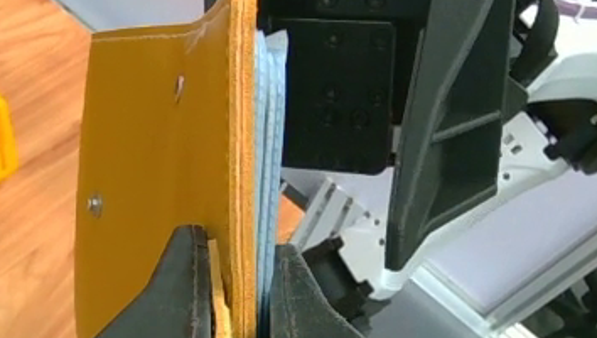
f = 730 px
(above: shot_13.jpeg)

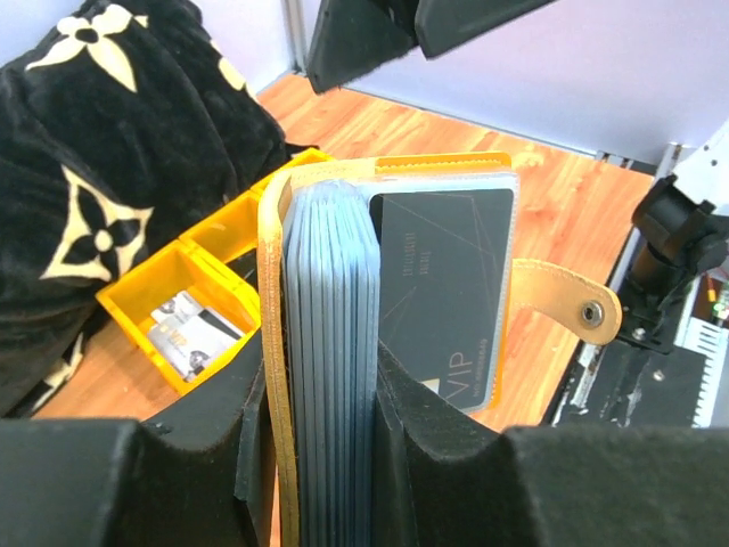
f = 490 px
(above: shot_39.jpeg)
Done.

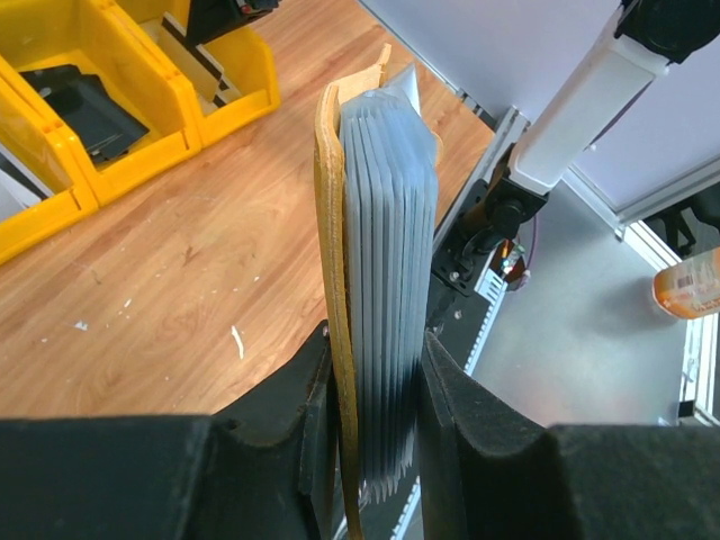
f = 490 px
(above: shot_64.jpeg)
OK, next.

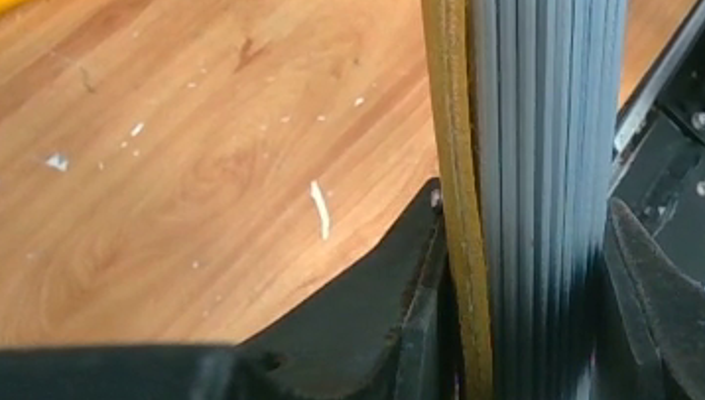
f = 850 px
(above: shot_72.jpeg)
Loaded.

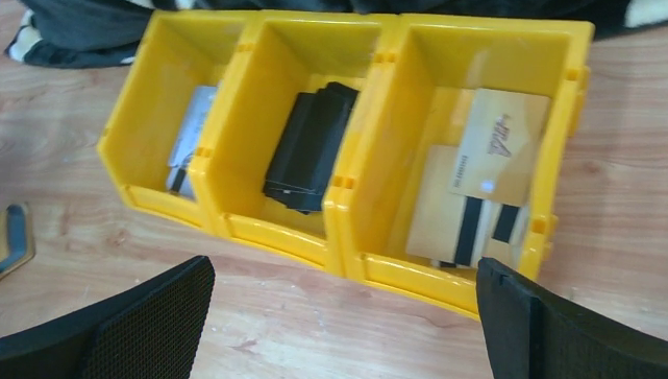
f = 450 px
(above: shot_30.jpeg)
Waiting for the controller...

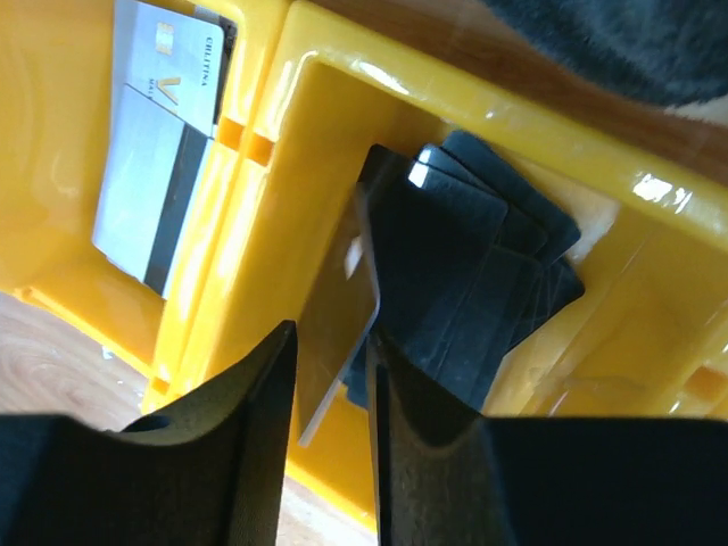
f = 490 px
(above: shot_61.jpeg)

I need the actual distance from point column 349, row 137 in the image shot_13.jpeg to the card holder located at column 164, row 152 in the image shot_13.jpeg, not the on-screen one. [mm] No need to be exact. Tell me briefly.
Around 94 millimetres.

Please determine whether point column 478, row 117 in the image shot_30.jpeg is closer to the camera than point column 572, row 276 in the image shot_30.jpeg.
No.

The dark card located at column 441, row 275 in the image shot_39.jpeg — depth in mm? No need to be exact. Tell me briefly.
Estimated at 162 millimetres.

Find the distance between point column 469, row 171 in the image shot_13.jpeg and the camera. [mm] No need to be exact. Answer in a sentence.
I'd say 222 millimetres.

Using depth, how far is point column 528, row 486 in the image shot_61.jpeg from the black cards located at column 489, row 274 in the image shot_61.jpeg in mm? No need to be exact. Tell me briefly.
Straight line: 151 millimetres.

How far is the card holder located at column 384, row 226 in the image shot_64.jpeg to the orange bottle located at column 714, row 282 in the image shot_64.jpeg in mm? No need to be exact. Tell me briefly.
roughly 871 millimetres

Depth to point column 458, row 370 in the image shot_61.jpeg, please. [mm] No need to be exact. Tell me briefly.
Roughly 192 millimetres.

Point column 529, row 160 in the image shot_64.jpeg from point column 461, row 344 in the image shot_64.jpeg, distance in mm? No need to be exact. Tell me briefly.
roughly 238 millimetres

